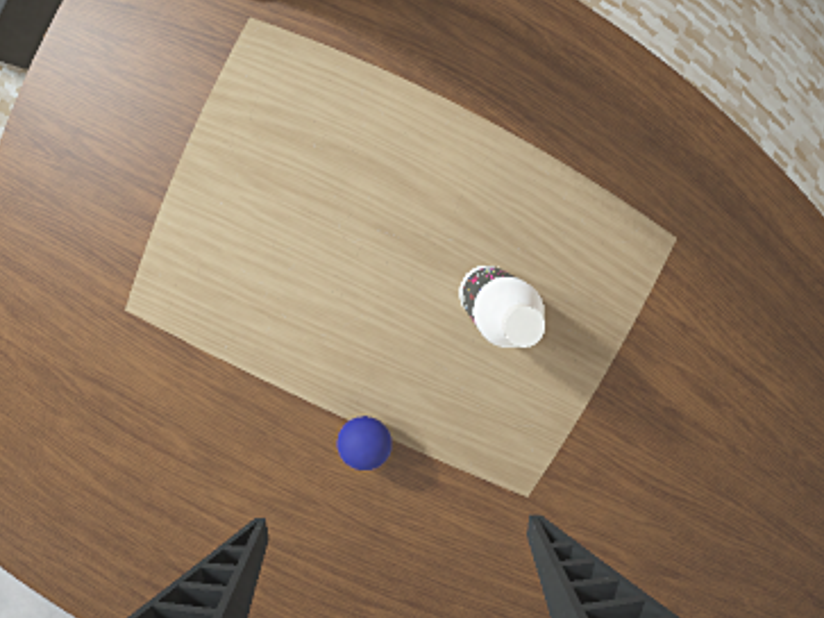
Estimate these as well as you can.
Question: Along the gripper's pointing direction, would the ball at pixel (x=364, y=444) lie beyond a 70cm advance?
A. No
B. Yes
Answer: A.

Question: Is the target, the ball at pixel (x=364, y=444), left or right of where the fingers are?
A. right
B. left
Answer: B.

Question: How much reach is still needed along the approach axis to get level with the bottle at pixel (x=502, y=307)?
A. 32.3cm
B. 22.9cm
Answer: B.

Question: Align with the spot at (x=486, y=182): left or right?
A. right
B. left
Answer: A.

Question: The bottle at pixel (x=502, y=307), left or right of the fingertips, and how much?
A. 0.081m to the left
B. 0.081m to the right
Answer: B.

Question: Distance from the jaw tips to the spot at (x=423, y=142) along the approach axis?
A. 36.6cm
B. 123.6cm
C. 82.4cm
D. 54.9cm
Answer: A.

